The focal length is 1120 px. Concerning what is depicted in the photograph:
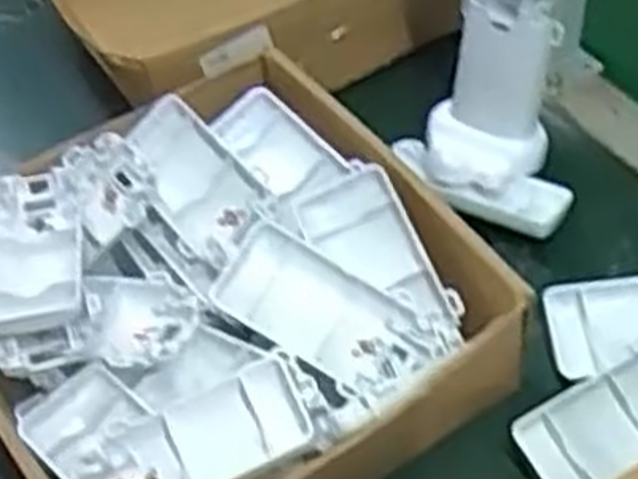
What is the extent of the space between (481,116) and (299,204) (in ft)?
0.42

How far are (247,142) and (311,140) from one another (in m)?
0.03

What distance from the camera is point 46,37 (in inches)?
27.89

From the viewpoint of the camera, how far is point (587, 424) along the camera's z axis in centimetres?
48.3

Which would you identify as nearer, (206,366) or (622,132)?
(206,366)

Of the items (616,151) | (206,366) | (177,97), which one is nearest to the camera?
(206,366)

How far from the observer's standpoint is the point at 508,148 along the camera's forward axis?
57.9 cm

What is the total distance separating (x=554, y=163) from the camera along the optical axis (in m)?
0.59

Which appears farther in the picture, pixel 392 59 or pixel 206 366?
pixel 392 59

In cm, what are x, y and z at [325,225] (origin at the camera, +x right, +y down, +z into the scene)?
(0.3, -0.7, 50.8)

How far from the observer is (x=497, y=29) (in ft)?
1.81

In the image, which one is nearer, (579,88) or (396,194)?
(396,194)

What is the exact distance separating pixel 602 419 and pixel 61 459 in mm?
229

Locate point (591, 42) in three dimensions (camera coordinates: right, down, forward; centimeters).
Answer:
(15.3, -11.1, 63.7)

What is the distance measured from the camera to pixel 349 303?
484 millimetres

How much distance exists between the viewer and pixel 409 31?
64.0cm

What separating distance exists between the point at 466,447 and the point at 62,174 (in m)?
0.23

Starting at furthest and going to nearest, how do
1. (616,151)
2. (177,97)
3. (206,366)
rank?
(616,151)
(177,97)
(206,366)

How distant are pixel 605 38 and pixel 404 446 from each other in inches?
11.52

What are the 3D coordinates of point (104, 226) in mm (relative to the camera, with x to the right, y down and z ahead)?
(-101, -6, 523)

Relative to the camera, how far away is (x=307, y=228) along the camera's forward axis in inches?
20.07

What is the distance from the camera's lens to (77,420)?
18.46 inches

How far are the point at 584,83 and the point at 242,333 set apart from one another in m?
0.26
